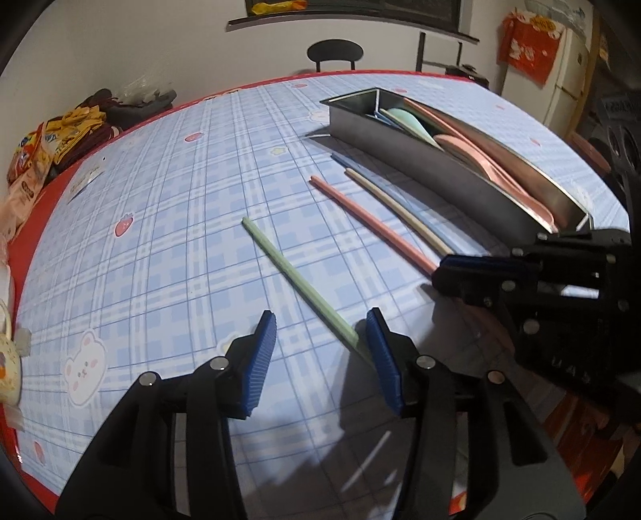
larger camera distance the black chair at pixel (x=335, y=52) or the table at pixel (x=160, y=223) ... the black chair
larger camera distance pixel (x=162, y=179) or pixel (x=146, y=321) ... pixel (x=162, y=179)
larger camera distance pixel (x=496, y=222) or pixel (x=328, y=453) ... pixel (x=496, y=222)
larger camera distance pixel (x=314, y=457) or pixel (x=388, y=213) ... pixel (x=388, y=213)
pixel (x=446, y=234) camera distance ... 16.2 centimetres
